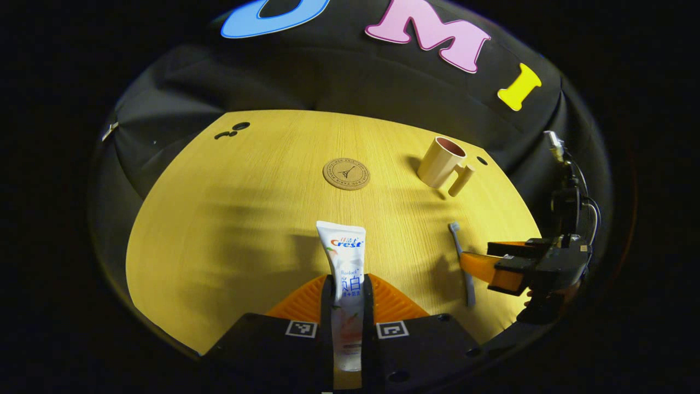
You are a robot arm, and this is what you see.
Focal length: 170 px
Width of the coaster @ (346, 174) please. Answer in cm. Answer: 9.3 cm
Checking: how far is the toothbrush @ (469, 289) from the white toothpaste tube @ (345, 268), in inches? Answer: 9.9 in
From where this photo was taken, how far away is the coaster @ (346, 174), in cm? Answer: 33.3 cm
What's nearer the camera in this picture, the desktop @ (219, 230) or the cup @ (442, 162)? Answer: The desktop
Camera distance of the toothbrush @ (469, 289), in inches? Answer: 8.3 in
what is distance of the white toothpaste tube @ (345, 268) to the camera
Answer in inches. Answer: 4.8 in
